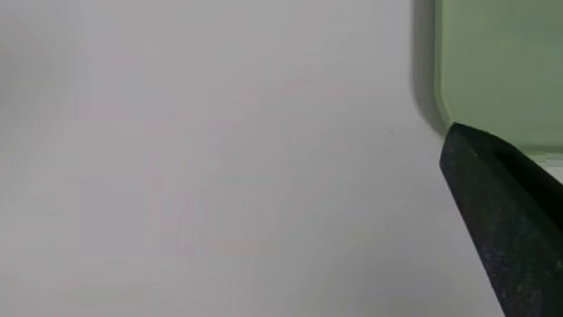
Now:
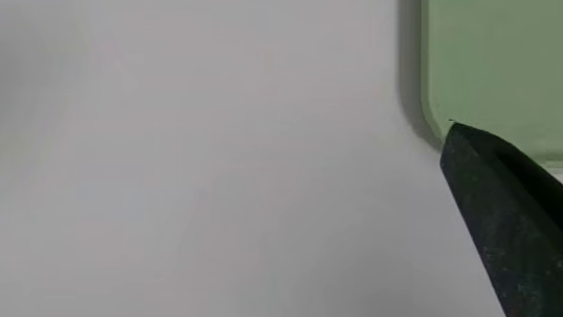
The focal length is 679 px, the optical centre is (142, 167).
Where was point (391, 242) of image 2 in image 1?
[401, 230]
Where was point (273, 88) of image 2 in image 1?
[288, 79]
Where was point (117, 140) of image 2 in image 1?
[137, 126]
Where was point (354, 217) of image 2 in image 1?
[365, 205]
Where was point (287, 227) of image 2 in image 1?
[300, 213]
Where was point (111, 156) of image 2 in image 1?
[130, 142]
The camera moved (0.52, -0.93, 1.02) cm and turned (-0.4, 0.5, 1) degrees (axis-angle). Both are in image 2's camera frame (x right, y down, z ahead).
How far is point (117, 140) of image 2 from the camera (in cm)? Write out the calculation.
Match in image 1: (137, 126)
Lens distortion: small
Corrected for the turn = (137, 126) rotated by (0.4, -0.5, -1) degrees = (130, 121)
Disparity in y = 121 - 140 = -19 px
Pixels from centre = 121 - 167 = -46 px
Depth = (focal length · move down - pixels from centre · move ahead) / disparity = (679 · (-0.93) - (-46) · 1.02) / (-19) = (-631.47 - (-46.92)) / (-19) = -584.55 / (-19) = 30.8 cm
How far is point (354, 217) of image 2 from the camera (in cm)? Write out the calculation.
Match in image 1: (365, 205)
Lens distortion: small
Corrected for the turn = (365, 205) rotated by (0.4, -0.5, -1) degrees = (359, 196)
Disparity in y = 196 - 217 = -21 px
Pixels from centre = 196 - 167 = 29 px
Depth = (focal length · move down - pixels from centre · move ahead) / disparity = (679 · (-0.93) - 29 · 1.02) / (-21) = (-631.47 - 29.58) / (-21) = -661.05 / (-21) = 31.5 cm
